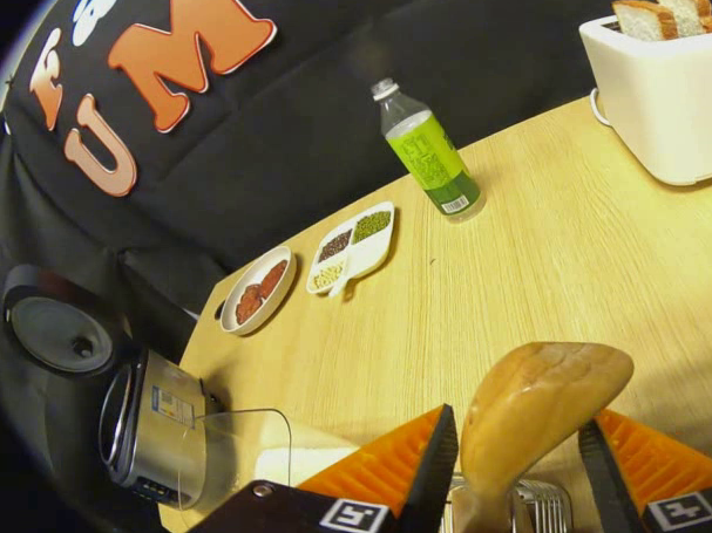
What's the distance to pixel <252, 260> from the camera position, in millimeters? 962 millimeters.
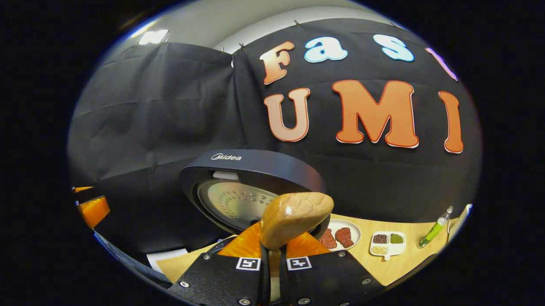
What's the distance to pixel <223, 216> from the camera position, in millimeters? 223 millimeters.
